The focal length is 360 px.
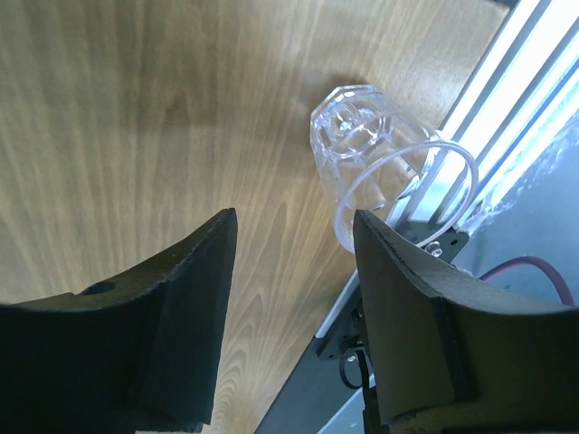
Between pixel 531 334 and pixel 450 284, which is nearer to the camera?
pixel 531 334

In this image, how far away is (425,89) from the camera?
0.198m

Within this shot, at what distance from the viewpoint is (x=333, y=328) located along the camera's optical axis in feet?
1.189

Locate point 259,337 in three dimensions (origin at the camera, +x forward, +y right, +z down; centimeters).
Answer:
(34.8, -3.4, 11.7)

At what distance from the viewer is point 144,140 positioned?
17.4 centimetres

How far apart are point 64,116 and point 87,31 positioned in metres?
0.039

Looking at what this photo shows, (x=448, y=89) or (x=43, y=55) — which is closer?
(x=43, y=55)

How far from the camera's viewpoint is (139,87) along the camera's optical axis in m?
0.161

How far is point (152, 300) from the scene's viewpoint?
7.2cm

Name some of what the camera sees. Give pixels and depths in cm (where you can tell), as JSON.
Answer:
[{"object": "metal rail", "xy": [493, 108], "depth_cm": 21.6}, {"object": "clear cup", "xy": [375, 158]}]

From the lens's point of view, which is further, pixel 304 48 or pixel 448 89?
pixel 448 89

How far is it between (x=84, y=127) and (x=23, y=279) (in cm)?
10.7

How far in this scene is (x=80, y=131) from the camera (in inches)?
6.47

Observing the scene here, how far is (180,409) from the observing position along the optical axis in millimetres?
90

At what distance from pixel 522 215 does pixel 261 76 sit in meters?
0.249

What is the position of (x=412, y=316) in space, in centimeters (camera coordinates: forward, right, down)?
(8.0, 2.7, 2.2)

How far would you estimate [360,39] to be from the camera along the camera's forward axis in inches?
6.80

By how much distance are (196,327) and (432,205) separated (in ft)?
0.708
